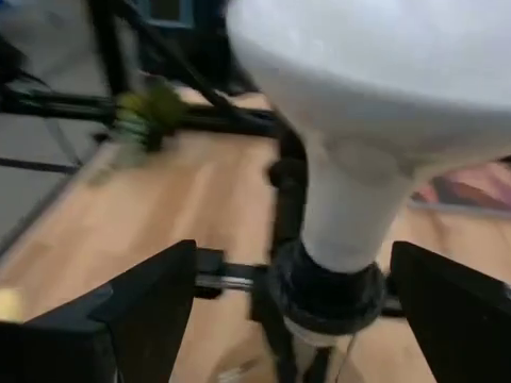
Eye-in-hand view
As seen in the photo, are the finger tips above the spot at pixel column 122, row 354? Yes
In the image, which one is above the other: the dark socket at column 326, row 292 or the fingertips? The fingertips
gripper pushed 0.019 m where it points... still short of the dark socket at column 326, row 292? Yes
